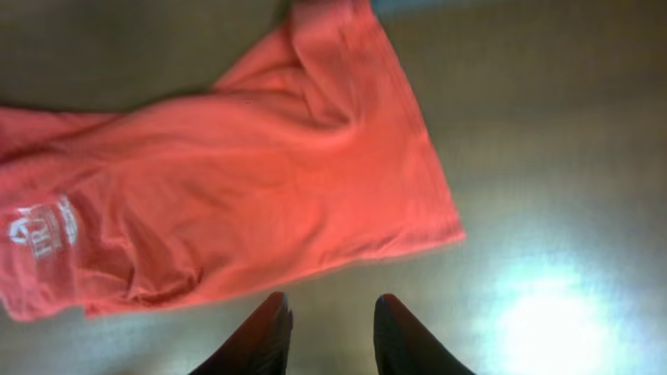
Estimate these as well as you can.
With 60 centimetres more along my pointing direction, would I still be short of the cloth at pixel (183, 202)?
No
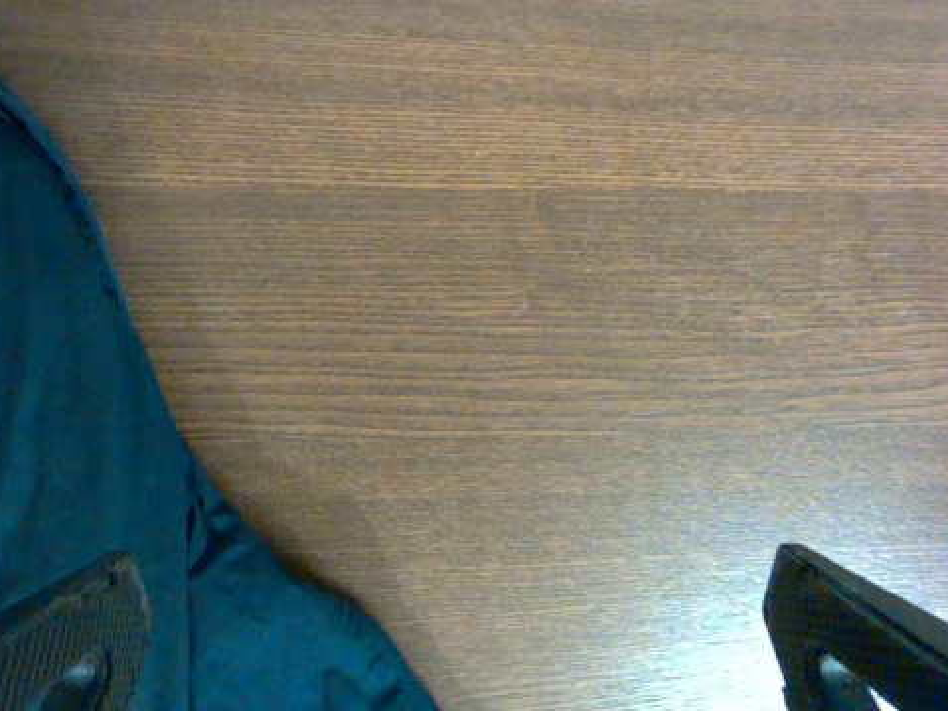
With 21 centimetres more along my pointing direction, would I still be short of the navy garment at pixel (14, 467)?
No
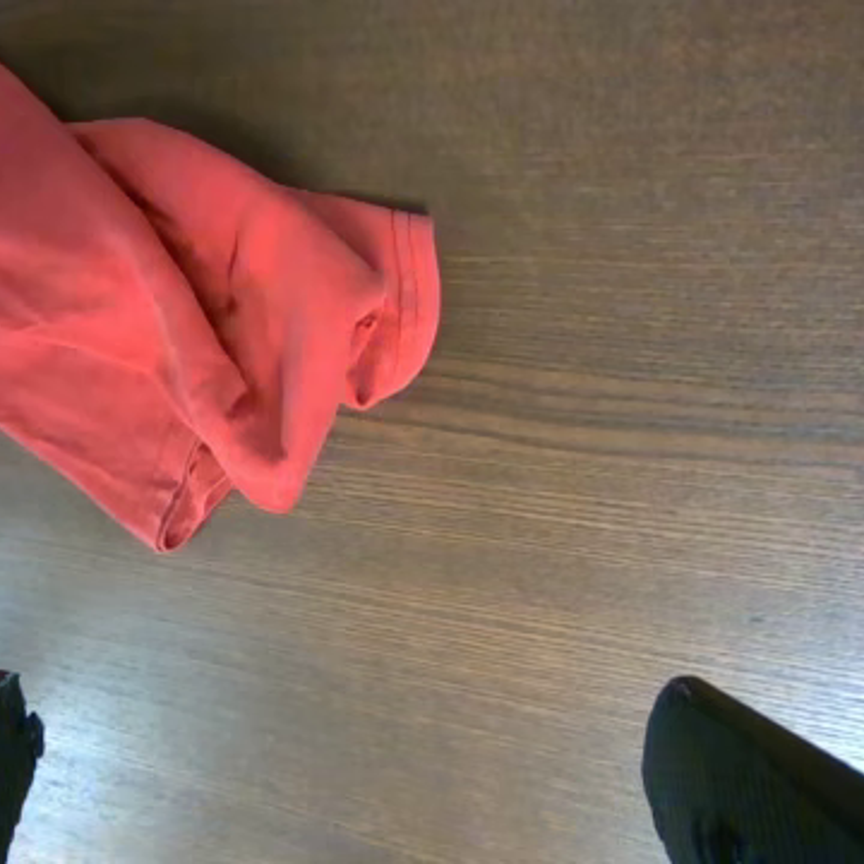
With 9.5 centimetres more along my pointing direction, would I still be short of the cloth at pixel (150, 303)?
Yes
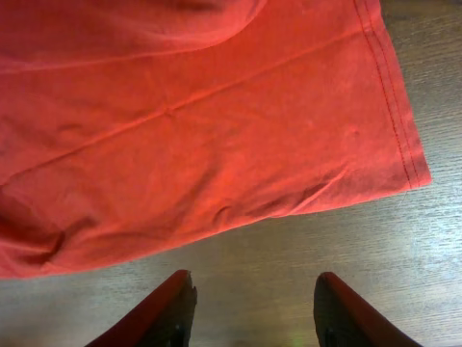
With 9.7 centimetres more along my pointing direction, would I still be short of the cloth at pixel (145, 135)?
Yes
